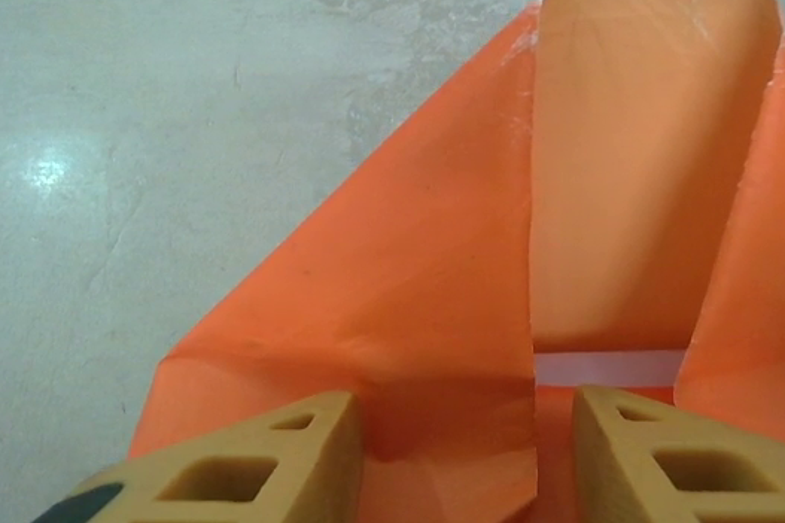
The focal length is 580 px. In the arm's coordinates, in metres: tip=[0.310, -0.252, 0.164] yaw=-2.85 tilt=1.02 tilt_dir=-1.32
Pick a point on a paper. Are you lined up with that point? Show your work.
Paper: pixel (420, 282)
Going straight down, the gripper lands at: (463, 415)
Offset right in the picture: about -0.008 m
Offset up in the picture: about 0.014 m
Picture right, in the arm's axes = (cos(yaw), sin(yaw)) = (cos(-2.85), sin(-2.85)) = (-0.958, -0.287)
Picture up, in the arm's axes = (-sin(yaw), cos(yaw)) = (0.287, -0.958)
Move = offset right * picture right + offset up * picture up = -0.008 * (-0.958, -0.287) + 0.014 * (0.287, -0.958) = (0.012, -0.011) m
Target = tip + move = (0.310, -0.252) + (0.012, -0.011) = (0.322, -0.263) m
Distance to move = sqrt(0.012^2 + (-0.011)^2) = 0.016 m
Lined up (within 0.02 m)? 0.016 < 0.02, so yes
